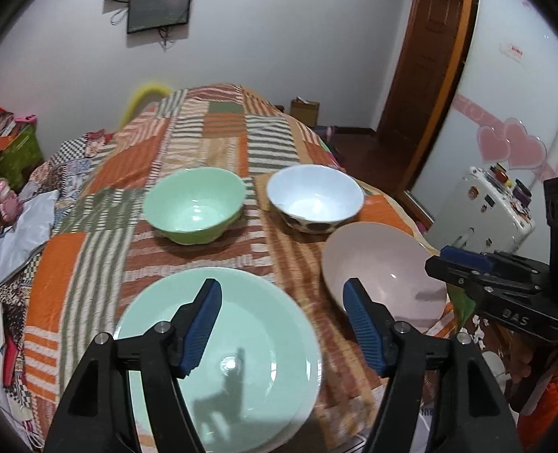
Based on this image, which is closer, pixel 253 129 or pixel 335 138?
pixel 253 129

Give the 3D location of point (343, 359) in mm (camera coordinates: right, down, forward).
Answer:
(60, 127, 182)

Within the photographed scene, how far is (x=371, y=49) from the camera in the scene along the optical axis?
1444mm

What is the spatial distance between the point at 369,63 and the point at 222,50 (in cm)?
133.9

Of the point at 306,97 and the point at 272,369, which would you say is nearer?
the point at 272,369

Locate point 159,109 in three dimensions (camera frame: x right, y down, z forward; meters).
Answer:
(-0.384, -0.374, 0.579)

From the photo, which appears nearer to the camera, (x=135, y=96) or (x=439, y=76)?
(x=135, y=96)

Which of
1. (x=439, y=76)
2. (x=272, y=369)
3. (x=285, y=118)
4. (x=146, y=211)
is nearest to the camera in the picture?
(x=272, y=369)

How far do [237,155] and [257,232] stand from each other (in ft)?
0.830

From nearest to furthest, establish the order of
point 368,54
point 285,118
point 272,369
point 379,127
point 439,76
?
1. point 272,369
2. point 285,118
3. point 439,76
4. point 368,54
5. point 379,127

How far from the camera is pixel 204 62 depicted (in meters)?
1.151

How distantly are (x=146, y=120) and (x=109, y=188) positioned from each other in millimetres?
322

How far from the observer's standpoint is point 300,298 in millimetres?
235

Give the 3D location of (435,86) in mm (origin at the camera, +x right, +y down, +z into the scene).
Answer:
(1326, -1195, 1290)

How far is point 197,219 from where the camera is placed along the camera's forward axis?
0.318m

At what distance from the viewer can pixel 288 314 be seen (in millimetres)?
198

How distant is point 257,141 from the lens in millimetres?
513

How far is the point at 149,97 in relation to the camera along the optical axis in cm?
114.8

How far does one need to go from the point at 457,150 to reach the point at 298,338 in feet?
4.297

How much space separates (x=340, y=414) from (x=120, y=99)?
5.782 ft

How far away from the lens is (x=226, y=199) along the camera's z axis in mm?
320

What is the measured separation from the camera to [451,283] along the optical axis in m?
0.135

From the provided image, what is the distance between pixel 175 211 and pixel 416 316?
34.9 cm
